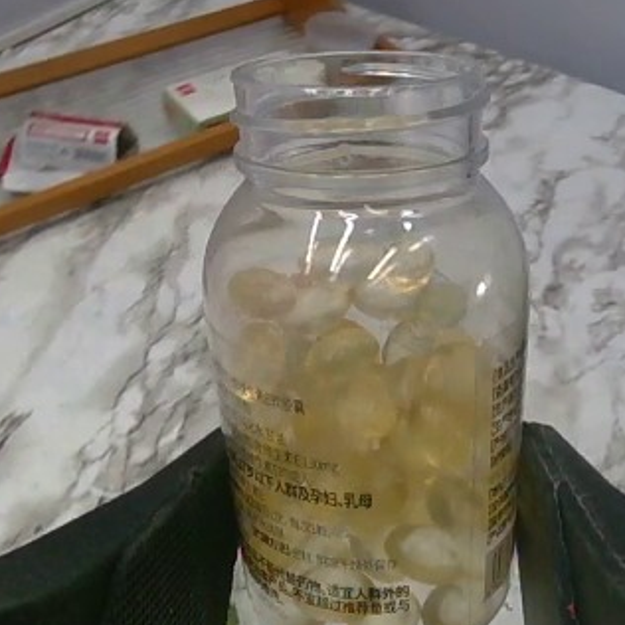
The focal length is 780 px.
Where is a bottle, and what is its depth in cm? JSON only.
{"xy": [368, 285], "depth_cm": 10.4}
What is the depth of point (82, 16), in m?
0.755
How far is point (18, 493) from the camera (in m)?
0.404
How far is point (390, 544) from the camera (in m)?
0.118
